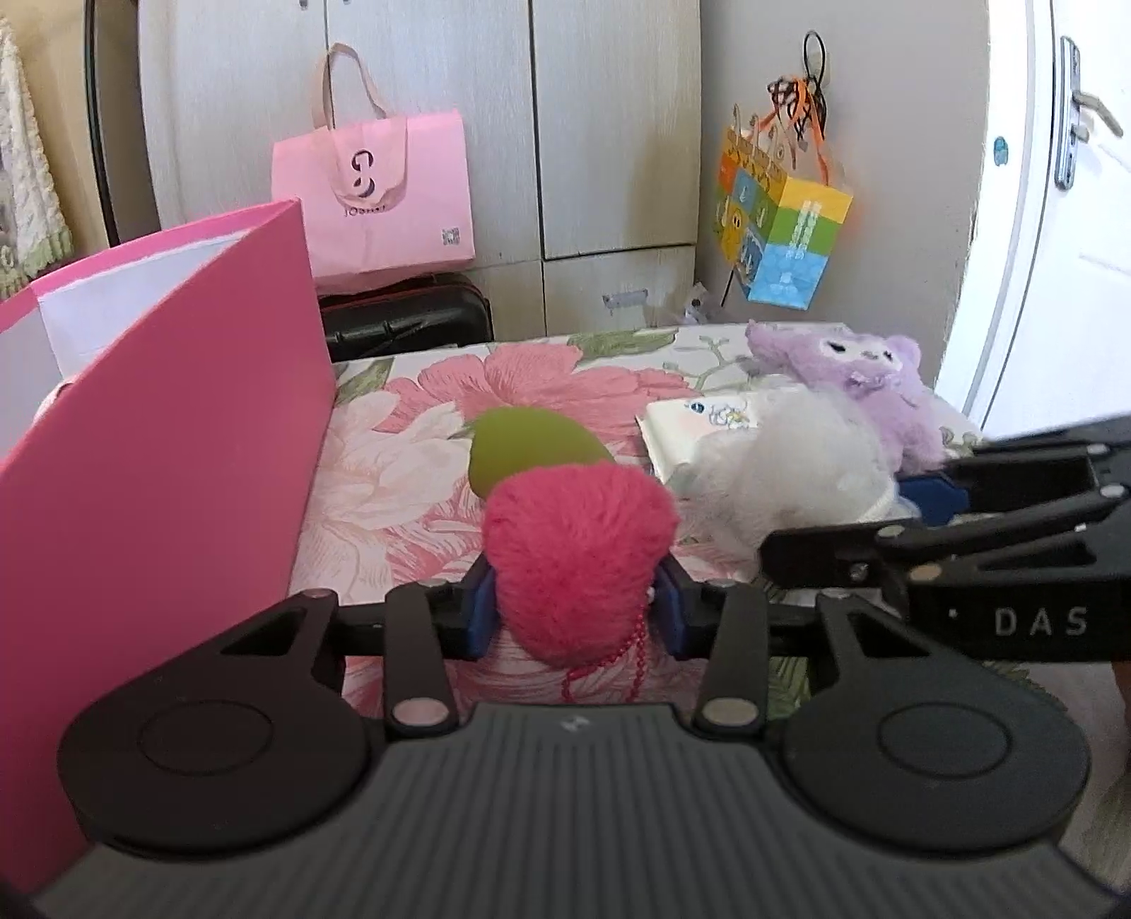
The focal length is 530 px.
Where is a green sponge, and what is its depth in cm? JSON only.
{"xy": [531, 446], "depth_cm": 17.3}
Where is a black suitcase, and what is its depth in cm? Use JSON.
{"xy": [411, 315], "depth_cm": 73.2}
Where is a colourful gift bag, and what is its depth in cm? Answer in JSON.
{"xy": [782, 220], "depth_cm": 61.6}
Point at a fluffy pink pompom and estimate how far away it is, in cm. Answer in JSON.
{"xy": [577, 548], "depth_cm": 12.9}
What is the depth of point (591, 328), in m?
1.094
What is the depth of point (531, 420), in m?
0.183
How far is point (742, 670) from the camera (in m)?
0.069
